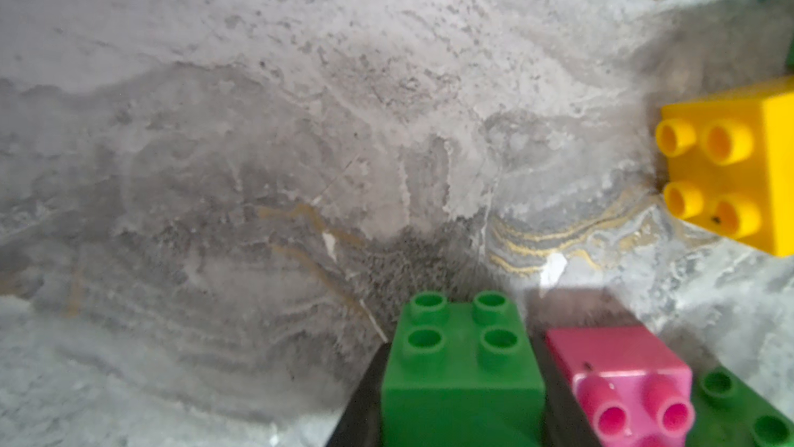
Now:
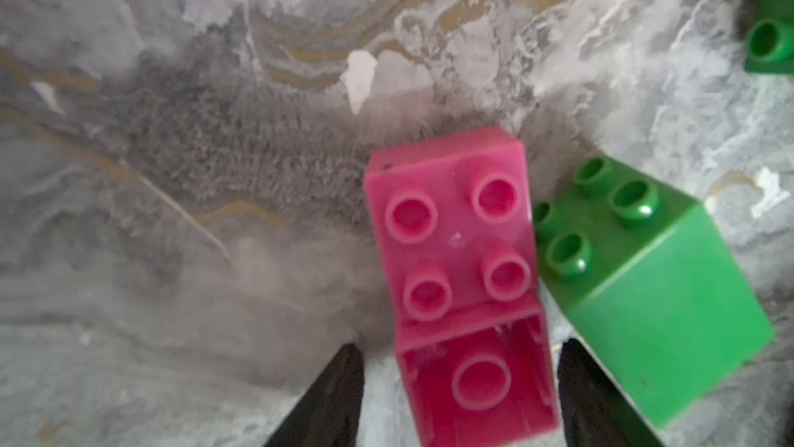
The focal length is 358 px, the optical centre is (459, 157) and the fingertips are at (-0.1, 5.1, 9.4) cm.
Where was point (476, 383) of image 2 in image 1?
out of view
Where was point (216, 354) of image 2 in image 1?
out of view
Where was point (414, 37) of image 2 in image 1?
[598, 249]
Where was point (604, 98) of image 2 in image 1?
[727, 319]
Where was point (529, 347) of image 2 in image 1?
out of view
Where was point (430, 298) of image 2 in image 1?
out of view
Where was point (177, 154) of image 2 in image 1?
[403, 304]
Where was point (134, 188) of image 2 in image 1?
[362, 324]
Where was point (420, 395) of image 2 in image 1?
out of view
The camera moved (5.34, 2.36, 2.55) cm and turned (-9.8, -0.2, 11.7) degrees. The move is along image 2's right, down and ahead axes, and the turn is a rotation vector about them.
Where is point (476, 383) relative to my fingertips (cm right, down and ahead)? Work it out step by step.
In image 1: out of view, so can't triangulate
Depth ≈ 7.7 cm
Right of the camera ≈ 0.4 cm
Down from the camera ≈ 4.5 cm
From the fingertips = (right, down, depth) - fingertips = (0.4, 4.5, 7.7) - (-0.1, 5.1, 9.4) = (0.5, -0.6, -1.7) cm
If I closed now, would that point be between the fingertips? maybe
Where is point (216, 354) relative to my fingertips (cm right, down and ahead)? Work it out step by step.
In image 1: out of view, so can't triangulate
Depth ≈ 9.2 cm
Right of the camera ≈ -6.2 cm
Down from the camera ≈ 4.7 cm
From the fingertips = (right, down, depth) - fingertips = (-6.2, 4.7, 9.2) - (-0.1, 5.1, 9.4) = (-6.1, -0.4, -0.2) cm
If I closed now, would that point be between the fingertips? no
